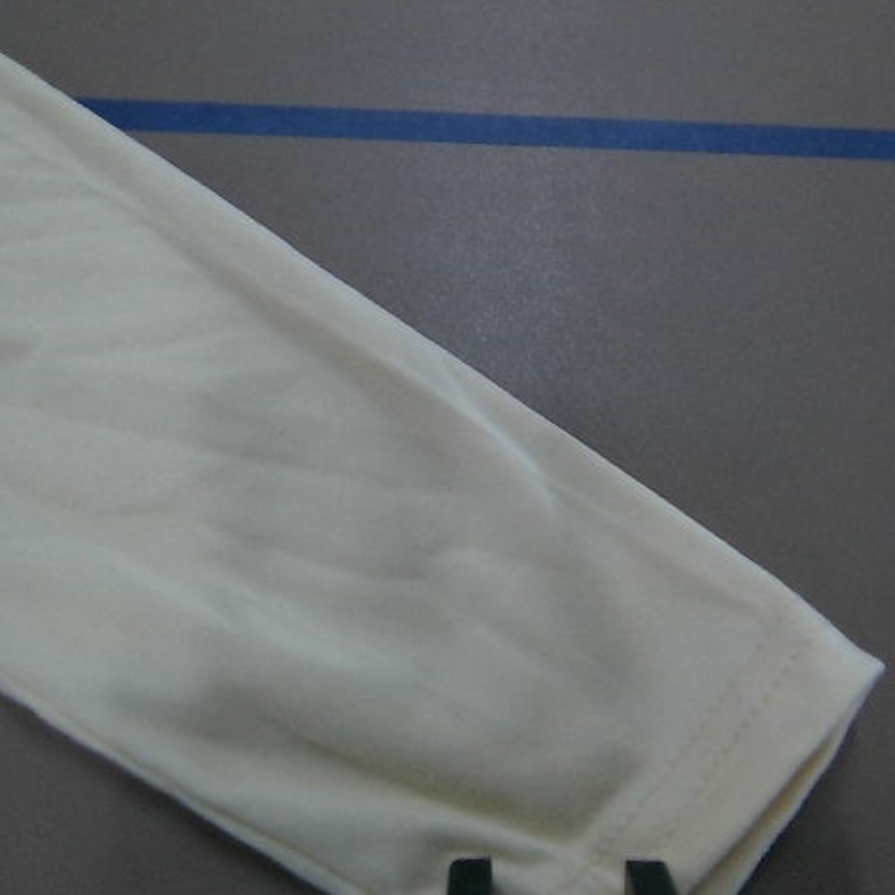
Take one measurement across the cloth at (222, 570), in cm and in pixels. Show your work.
Real span ≈ 11.1 cm
Endpoints: (102, 754), (391, 316)
Span in the image = sqrt((391 - 102)^2 + (754 - 316)^2) = 525 px
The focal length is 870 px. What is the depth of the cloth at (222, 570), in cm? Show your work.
Distance = focal length * real span / span in the image = 870 * 11.1 / 525 = 18.4 cm
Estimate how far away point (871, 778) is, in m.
0.173
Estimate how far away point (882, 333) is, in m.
0.213
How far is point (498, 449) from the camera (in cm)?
19.6
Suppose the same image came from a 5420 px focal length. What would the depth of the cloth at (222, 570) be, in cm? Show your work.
Distance = focal length * real span / span in the image = 5420 * 11.1 / 525 = 114.6 cm
